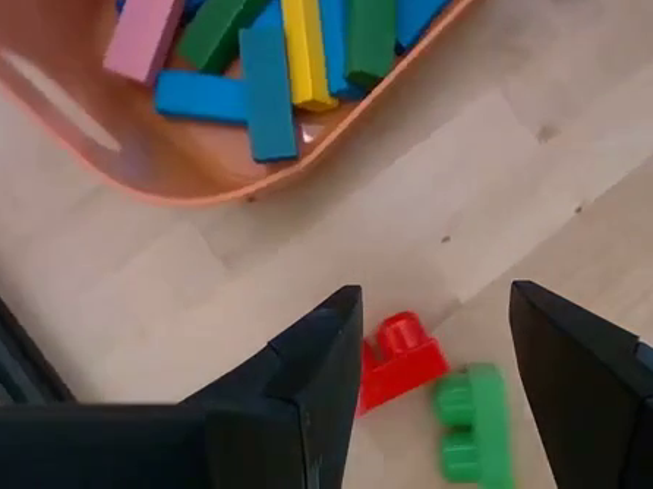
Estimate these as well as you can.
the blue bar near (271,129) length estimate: 3 in
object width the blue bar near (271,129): 1 in
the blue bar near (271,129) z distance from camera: 10 in
